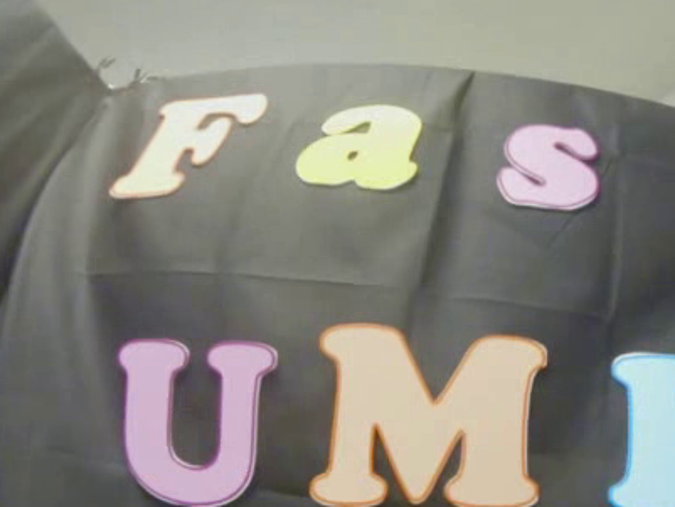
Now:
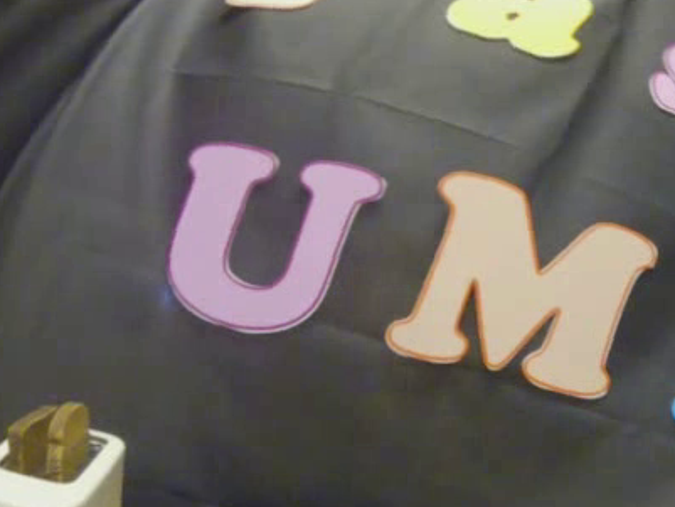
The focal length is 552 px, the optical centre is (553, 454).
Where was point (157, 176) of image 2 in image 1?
[97, 377]
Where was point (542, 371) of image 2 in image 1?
[465, 494]
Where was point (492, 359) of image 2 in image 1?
[413, 493]
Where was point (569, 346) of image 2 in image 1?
[484, 463]
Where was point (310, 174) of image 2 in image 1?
[215, 357]
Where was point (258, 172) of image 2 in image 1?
[174, 362]
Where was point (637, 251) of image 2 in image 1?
[526, 355]
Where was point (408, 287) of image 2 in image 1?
[320, 443]
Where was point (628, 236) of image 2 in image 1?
[513, 342]
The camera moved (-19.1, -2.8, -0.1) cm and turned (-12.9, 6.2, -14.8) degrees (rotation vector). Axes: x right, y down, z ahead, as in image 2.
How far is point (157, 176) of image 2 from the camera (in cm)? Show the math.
Match in image 1: (97, 377)
Lens distortion: too large to triangulate
Depth by eye ≈ 53.9 cm
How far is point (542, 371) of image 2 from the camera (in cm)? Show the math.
Match in image 1: (465, 494)
Lens distortion: too large to triangulate
Depth by eye ≈ 80.3 cm
